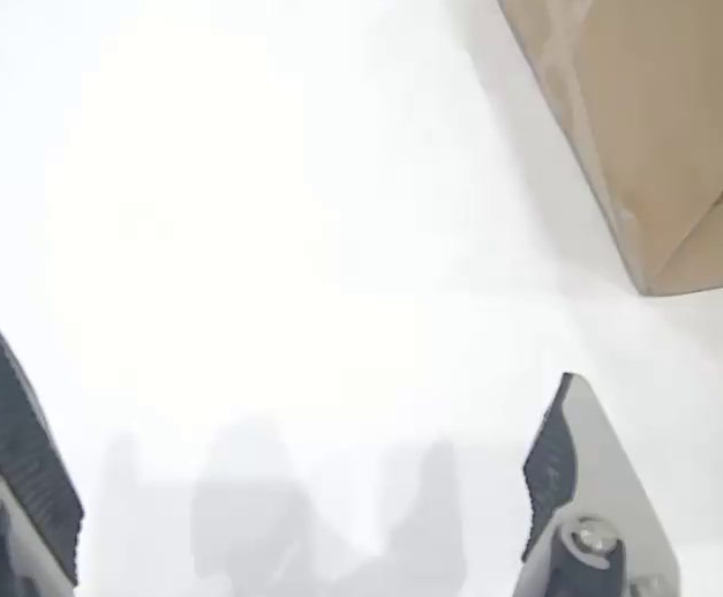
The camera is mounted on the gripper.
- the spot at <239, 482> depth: 7.3 inches
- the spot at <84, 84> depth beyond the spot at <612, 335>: 3.1 inches
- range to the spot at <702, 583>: 6.7 inches
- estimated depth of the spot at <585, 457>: 4.2 inches
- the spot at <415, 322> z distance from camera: 8.6 inches
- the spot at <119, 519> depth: 7.0 inches
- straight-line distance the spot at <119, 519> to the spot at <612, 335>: 7.5 inches
